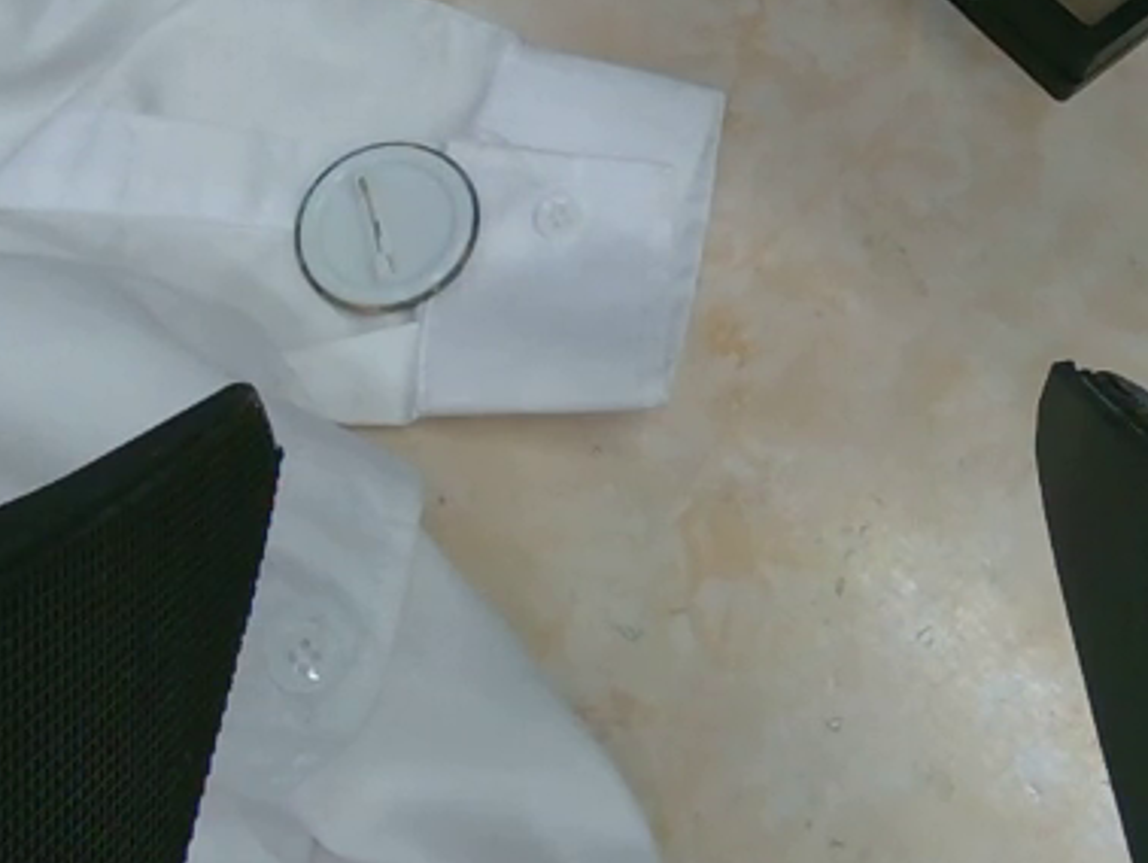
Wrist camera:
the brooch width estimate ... 43 mm
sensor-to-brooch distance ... 307 mm
